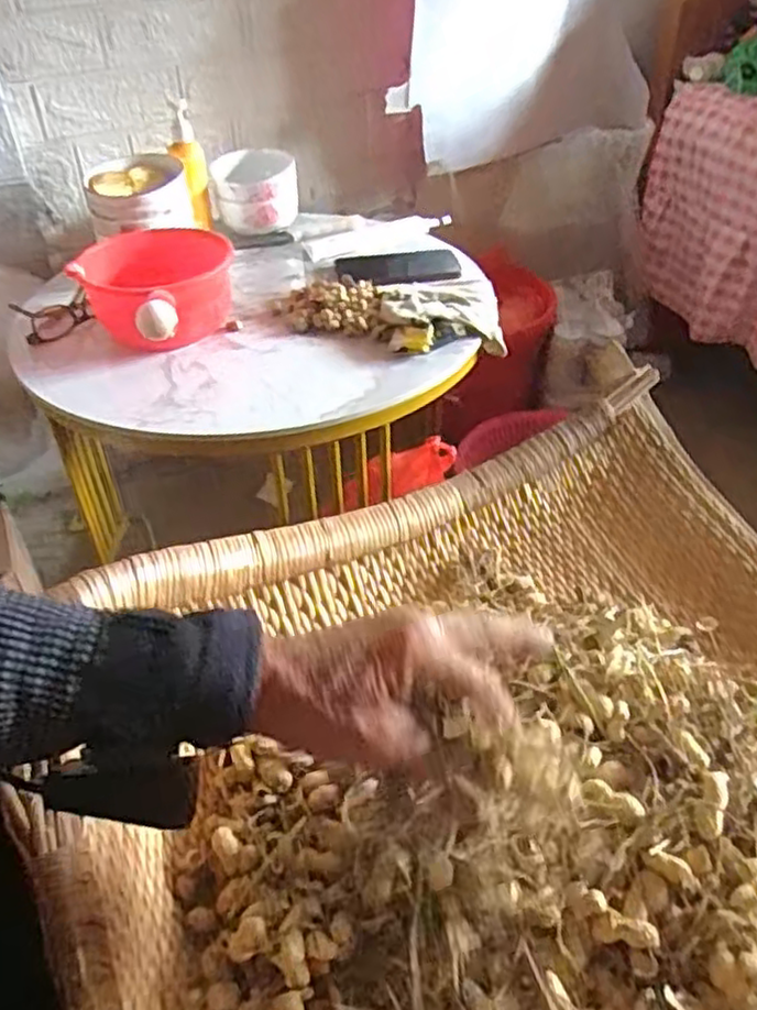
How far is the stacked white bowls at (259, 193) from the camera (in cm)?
109.0
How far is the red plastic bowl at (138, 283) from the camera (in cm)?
85.0
